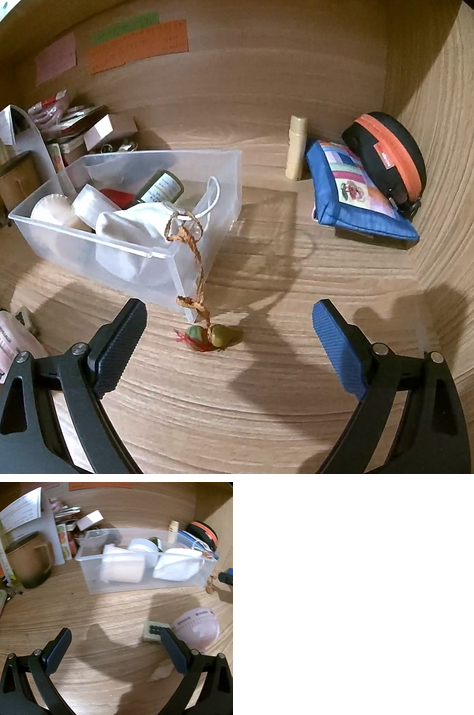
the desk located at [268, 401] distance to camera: 12.1 centimeters
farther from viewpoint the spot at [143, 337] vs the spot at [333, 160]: the spot at [333, 160]
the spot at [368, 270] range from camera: 20.7 centimeters
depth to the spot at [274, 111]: 31.8 centimeters
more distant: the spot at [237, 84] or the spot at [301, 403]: the spot at [237, 84]
